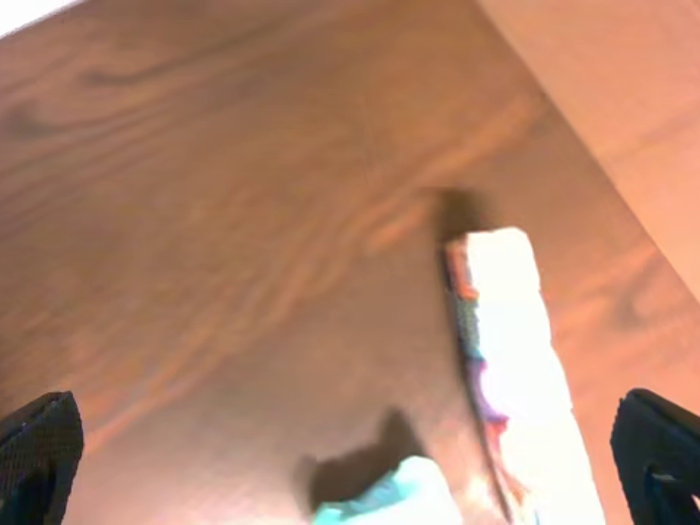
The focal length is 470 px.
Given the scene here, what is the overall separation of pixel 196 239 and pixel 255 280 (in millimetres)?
65

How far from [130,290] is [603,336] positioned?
457mm

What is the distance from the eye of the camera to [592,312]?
0.478 m

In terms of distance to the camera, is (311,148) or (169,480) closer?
(169,480)

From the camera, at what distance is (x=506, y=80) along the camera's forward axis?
1.634 ft

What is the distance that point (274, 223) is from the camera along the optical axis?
1.446ft

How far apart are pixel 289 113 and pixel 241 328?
21.0 cm

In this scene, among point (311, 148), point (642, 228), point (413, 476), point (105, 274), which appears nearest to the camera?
point (413, 476)

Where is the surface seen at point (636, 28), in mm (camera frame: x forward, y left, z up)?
(378, -234, 191)

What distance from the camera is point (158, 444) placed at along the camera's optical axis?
39.9 centimetres

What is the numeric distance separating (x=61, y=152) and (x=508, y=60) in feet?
1.474

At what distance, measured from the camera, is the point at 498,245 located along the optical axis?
39.4 cm

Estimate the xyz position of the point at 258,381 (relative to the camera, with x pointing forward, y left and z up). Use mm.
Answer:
(419, 80, -105)

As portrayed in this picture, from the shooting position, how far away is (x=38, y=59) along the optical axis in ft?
1.409

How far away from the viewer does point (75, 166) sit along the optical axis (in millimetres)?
421

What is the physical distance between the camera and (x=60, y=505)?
3.52 inches

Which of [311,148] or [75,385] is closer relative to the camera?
[75,385]

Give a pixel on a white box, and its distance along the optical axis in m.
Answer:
(508, 349), 0.385 m
